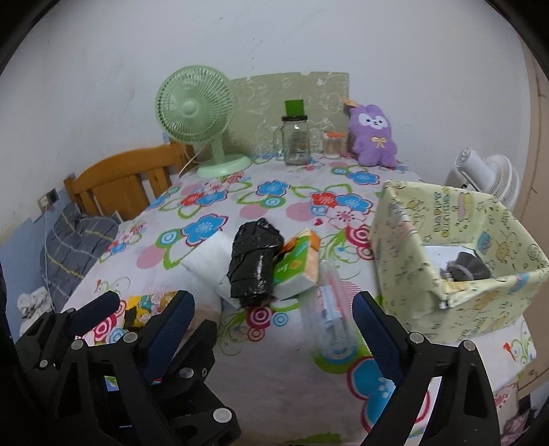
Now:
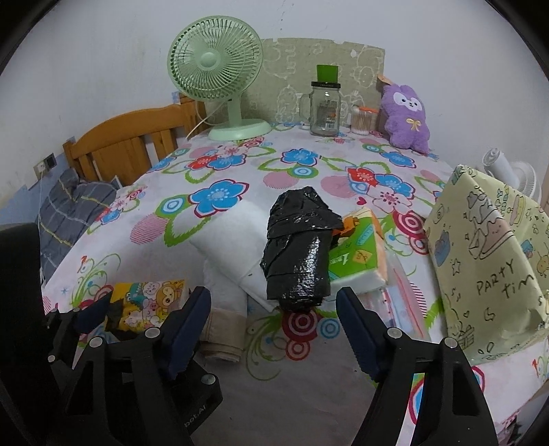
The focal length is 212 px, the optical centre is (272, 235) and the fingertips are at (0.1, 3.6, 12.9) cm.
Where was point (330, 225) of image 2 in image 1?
[271, 244]
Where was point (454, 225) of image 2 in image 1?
[383, 232]
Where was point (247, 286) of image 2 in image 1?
[220, 292]
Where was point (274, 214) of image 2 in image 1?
[236, 240]
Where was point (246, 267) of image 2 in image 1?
[218, 278]
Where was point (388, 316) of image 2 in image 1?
[321, 307]
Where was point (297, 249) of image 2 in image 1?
[248, 263]
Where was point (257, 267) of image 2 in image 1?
[225, 278]
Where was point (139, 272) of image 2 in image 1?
[146, 289]
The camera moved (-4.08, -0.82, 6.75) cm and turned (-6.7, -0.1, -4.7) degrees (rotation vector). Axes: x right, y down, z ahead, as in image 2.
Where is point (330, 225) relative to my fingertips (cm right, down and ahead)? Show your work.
In image 1: (271, 244)
Lens distortion: small
Without the rotation = (271, 244) rotated by (6.7, 0.1, 4.7) degrees = (272, 219)
Parallax in x = 272 - 330 = -58 px
Pixels from centre = 272 - 272 = 0 px
Depth = (focal length * move right - pixels from centre * move ahead) / parallax = (212 * (-4.08) - 0 * 6.75) / (-58) = (-864.96 - 0) / (-58) = -864.96 / (-58) = 14.9 cm
Right of the camera = (x - centre x) * depth / focal length = (330 - 272) * 14.9 / 212 = 4.1 cm
Down from the camera = (y - centre y) * depth / focal length = (225 - 235) * 14.9 / 212 = -0.7 cm
Offset = (right, down, depth) - fingertips = (4.1, -0.7, 14.9) - (0.1, 3.6, 12.9) = (4.0, -4.3, 2.0) cm
Would closing now pinch that exact spot? no
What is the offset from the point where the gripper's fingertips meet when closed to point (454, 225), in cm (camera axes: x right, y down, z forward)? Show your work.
In image 1: (383, 232)
Lens distortion: too large to triangulate
Depth by eye: about 13.3 cm
Right of the camera: about 15.8 cm
Down from the camera: about -0.8 cm
Offset = (right, down, depth) - fingertips = (15.8, -0.8, 13.3) - (0.1, 3.6, 12.9) = (15.7, -4.4, 0.4) cm
Would closing now pinch that exact spot? no
